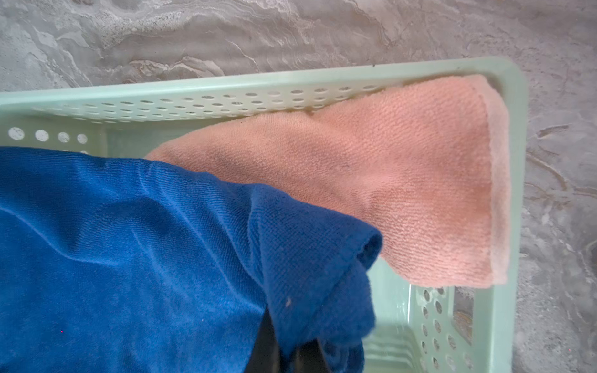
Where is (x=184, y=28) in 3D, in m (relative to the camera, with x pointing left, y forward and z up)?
(0.110, 0.198, 0.142)

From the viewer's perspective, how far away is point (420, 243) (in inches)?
5.41

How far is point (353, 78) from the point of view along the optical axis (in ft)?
0.409

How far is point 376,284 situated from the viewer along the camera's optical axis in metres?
0.219

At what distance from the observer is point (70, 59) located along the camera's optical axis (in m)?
0.206

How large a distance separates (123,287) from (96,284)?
0.90 inches

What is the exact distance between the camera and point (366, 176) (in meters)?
0.147

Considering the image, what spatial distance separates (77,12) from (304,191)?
287 millimetres

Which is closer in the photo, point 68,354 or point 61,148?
point 68,354

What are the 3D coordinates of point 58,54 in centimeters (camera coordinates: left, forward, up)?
(25.0, 20.6, 12.9)

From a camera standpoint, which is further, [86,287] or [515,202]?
[86,287]

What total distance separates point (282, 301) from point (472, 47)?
24.1cm

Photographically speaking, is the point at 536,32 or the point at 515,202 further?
the point at 536,32

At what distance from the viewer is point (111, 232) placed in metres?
0.143

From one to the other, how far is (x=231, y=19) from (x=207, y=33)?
0.026m

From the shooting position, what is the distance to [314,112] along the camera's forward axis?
0.162 meters

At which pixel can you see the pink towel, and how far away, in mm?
(392, 178), 143 mm

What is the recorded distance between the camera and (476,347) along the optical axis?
146 mm
